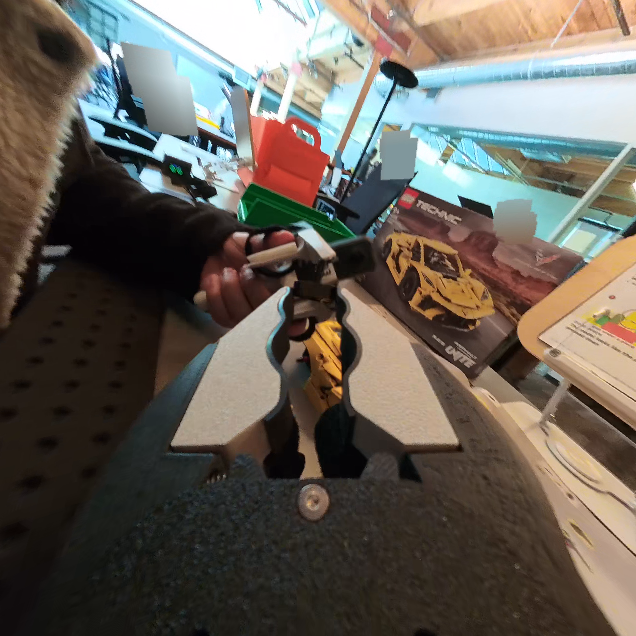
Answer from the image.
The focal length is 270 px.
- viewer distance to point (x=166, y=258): 0.29 metres
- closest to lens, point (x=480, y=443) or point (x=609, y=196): point (x=480, y=443)
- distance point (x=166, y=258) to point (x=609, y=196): 5.41 metres
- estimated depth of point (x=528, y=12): 3.21 metres
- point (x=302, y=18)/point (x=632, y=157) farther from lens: point (x=302, y=18)
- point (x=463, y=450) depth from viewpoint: 0.06 metres
